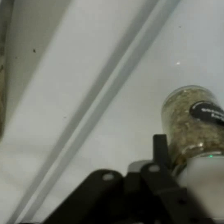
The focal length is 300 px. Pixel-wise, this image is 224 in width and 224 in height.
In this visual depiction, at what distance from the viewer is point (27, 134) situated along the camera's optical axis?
0.785 ft

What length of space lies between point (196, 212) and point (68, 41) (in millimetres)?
144

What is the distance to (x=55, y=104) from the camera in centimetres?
22.4

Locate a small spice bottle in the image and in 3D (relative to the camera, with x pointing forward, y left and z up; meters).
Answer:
[199,128], at (0.151, -0.045, -0.009)

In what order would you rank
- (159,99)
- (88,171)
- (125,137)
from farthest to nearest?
(88,171), (125,137), (159,99)

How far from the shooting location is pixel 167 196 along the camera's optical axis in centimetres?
9.6

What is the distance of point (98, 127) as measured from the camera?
0.844ft

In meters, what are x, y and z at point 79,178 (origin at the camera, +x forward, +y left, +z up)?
(0.288, 0.030, -0.063)

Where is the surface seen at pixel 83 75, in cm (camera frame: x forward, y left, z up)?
(21.1, 1.9, 2.5)

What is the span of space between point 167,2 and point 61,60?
0.259 feet

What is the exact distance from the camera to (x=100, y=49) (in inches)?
7.90

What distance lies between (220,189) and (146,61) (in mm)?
119

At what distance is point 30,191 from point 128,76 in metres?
0.139

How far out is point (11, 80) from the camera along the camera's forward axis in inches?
8.49

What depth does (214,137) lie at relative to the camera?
14.2 cm

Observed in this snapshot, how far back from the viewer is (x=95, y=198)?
4.11 inches

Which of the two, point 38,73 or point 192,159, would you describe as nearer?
point 192,159

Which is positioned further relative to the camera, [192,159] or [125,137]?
[125,137]
